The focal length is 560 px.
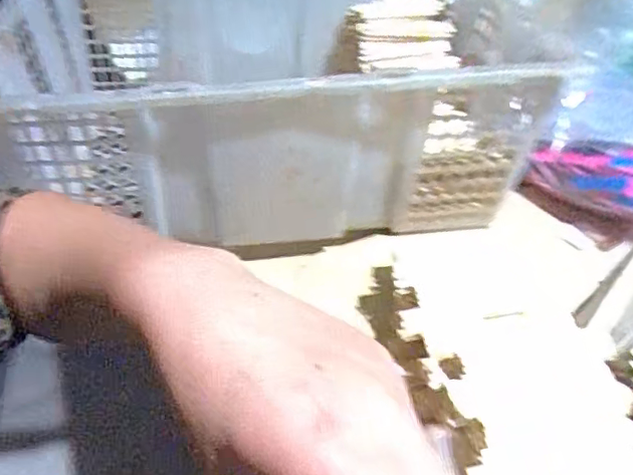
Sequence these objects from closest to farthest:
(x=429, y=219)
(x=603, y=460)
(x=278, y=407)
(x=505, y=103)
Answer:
(x=278, y=407) → (x=603, y=460) → (x=505, y=103) → (x=429, y=219)

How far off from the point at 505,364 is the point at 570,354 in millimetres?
49

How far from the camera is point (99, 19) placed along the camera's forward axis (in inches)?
27.52

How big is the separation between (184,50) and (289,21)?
0.557ft

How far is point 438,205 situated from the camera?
534 mm

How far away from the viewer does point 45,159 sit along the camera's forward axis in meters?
0.42

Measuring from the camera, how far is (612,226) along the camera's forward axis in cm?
54.7

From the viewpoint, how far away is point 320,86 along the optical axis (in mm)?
416

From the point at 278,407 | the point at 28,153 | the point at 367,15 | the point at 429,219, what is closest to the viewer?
the point at 278,407

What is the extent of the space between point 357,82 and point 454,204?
177 millimetres

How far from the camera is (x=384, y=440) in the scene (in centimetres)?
17.5

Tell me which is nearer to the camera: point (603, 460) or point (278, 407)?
point (278, 407)

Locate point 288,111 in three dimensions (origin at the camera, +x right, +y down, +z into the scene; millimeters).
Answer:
(-21, -91, 414)

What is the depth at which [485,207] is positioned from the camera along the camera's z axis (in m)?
0.54

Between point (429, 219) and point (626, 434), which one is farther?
point (429, 219)

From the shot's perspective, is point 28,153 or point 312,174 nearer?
point 28,153

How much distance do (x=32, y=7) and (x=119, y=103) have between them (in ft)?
0.95

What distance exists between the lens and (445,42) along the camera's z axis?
64.4 centimetres

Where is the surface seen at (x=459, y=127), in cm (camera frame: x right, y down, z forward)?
(11.5, -8.9, 47.1)

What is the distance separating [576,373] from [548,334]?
0.101ft

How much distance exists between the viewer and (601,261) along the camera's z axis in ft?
1.74

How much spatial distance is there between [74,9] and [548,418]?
66.2 cm

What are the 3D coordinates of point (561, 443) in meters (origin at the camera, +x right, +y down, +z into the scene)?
(0.160, 0.136, 0.376)
